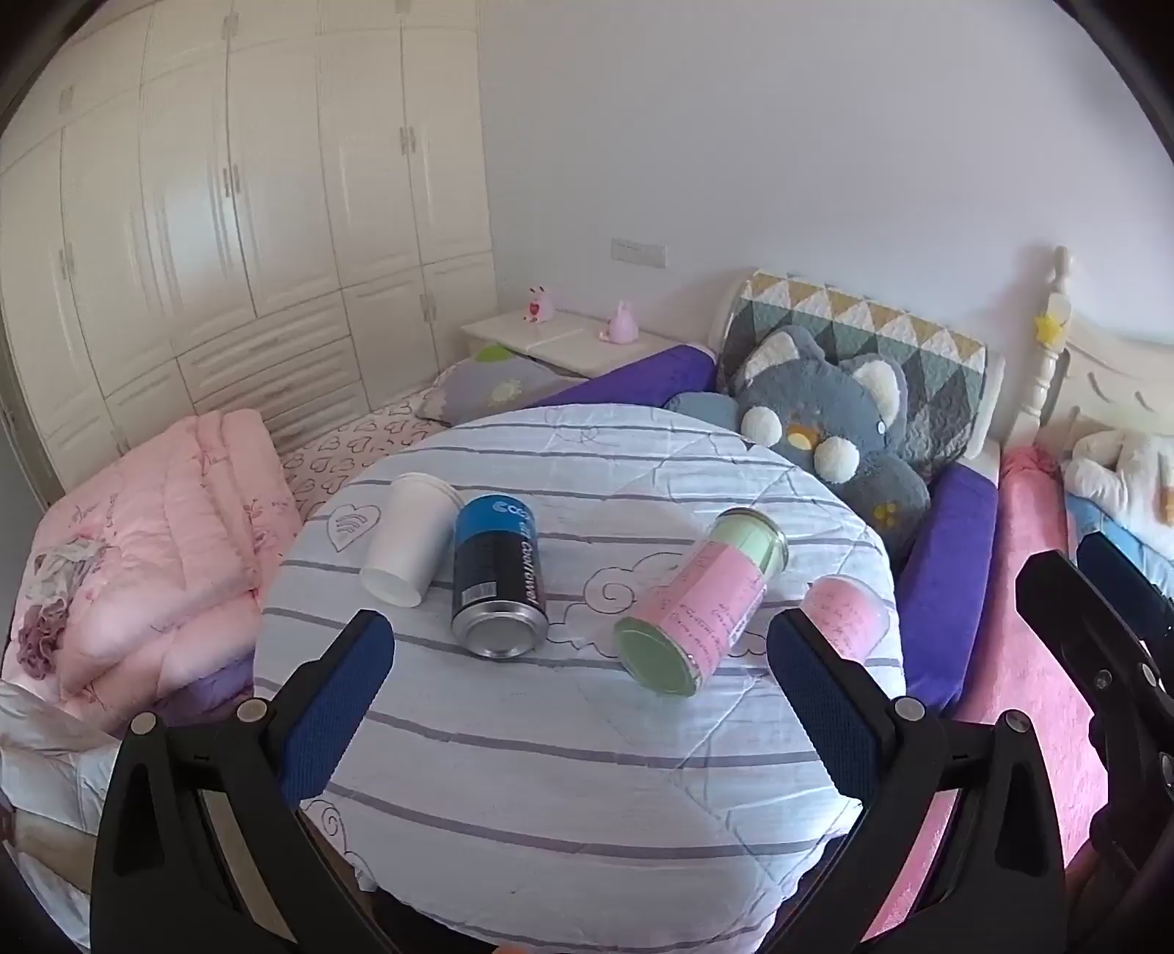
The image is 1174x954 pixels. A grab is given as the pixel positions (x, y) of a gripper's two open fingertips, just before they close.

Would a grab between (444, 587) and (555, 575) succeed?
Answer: Yes

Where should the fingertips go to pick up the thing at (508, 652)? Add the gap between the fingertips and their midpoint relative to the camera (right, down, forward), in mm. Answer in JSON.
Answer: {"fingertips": [[445, 580], [554, 569]], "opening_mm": 82, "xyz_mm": [-57, 67, 324]}

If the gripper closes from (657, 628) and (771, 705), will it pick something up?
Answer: No

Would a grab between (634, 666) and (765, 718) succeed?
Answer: No

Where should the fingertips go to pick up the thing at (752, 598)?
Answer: [[663, 569], [768, 635]]

